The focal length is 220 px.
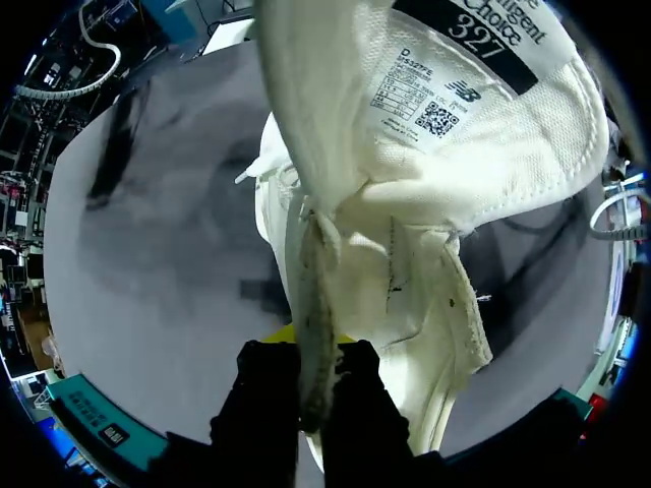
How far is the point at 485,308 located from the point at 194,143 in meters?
0.347

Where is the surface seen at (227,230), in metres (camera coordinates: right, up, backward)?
(-0.080, 0.012, -0.178)

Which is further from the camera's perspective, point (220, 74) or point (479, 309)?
point (220, 74)

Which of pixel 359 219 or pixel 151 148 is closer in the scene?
pixel 359 219

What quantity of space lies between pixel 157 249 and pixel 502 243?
0.363 m

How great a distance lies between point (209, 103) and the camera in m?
0.189

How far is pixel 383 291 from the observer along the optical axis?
16.5cm

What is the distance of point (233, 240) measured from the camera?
17.8 centimetres

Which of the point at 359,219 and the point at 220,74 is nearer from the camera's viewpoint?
the point at 359,219

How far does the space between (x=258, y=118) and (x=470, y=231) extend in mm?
230

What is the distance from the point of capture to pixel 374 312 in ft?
0.533

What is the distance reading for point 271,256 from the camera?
0.175 m

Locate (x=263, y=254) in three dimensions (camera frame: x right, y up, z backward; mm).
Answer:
(-45, -9, -175)

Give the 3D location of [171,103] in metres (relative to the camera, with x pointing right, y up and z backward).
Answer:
(-0.199, 0.190, -0.194)

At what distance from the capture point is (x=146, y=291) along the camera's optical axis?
181 millimetres

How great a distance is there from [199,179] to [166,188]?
0.157 ft

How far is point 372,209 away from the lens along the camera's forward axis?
159mm

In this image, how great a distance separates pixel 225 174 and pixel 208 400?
243 mm

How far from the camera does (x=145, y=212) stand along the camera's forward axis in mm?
186

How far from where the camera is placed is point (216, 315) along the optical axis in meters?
0.175
